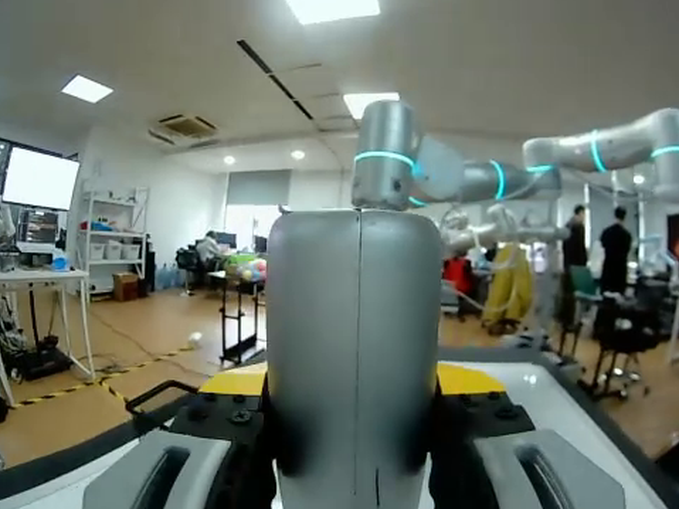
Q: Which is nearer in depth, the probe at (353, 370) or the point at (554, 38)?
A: probe at (353, 370)
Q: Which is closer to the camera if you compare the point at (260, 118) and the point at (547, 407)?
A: point at (547, 407)
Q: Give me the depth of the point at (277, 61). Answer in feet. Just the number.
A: 7.4
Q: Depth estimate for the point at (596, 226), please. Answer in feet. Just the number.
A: 11.6
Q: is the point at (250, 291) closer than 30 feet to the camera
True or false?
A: True.
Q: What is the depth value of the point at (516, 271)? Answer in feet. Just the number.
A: 10.2
